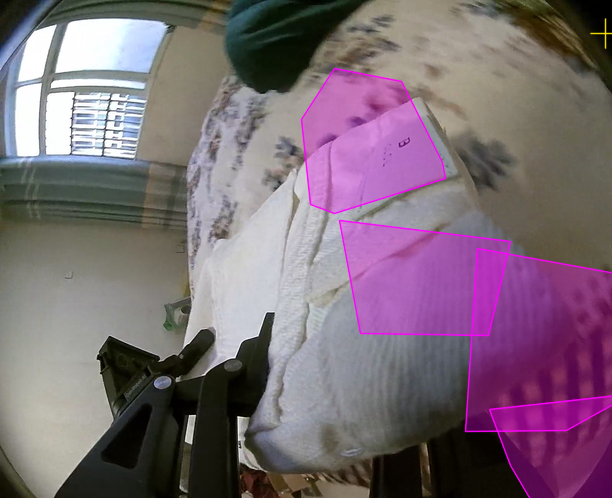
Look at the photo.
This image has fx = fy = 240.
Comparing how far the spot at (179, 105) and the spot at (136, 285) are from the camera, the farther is the spot at (136, 285).
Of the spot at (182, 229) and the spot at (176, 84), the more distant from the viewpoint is the spot at (182, 229).
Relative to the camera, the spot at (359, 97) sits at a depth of 0.2 metres.
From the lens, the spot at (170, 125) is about 1.3 metres away.
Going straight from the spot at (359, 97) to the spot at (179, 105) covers 1.6 metres.
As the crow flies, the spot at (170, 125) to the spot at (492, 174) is 1.9 metres.
